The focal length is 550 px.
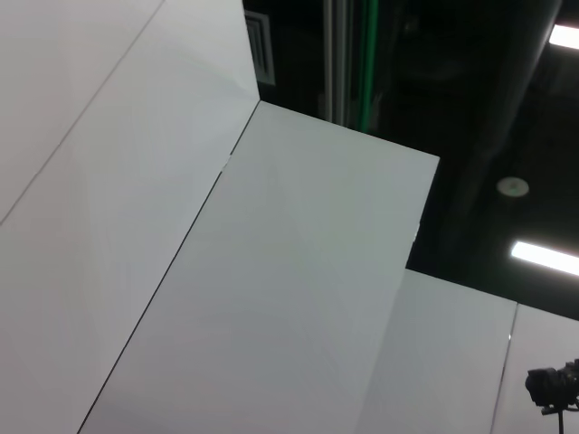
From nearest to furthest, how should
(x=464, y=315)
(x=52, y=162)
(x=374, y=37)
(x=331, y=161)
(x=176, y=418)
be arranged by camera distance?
(x=52, y=162), (x=176, y=418), (x=331, y=161), (x=464, y=315), (x=374, y=37)

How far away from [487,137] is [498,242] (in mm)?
736

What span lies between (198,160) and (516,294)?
2.33 meters

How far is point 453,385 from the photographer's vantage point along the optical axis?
1191 millimetres

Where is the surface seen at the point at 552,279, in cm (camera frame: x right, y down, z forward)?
(134.3, 30.3, 278.3)

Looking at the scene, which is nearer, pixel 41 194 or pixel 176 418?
pixel 41 194

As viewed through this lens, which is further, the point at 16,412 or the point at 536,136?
the point at 536,136

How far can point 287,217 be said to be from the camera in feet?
2.98

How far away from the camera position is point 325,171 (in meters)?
0.95

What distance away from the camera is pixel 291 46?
209.0 centimetres

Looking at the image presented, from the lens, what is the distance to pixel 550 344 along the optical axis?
126.6cm

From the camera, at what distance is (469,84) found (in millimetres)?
2248

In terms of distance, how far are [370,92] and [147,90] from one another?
1615mm

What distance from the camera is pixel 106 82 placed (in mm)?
602

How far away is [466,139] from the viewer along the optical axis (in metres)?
2.45

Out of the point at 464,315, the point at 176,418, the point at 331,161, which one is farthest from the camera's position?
the point at 464,315

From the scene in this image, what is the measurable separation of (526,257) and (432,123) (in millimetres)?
929

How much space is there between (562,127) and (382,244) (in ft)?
5.92

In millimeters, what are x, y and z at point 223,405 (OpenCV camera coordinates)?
(-83, 260, 774)

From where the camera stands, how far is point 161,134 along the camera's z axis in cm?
73.3

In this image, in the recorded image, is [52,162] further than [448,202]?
No

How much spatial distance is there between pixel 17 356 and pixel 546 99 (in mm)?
2247

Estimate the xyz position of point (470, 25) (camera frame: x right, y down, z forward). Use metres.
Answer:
(0.698, -0.723, 2.074)
